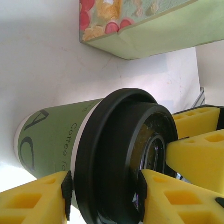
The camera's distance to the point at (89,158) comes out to 3.1 inches.
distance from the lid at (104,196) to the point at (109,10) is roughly 7.1 inches
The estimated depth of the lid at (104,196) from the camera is 3.2 inches.
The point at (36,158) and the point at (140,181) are 2.9 inches apart.
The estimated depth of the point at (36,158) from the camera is 4.8 inches.
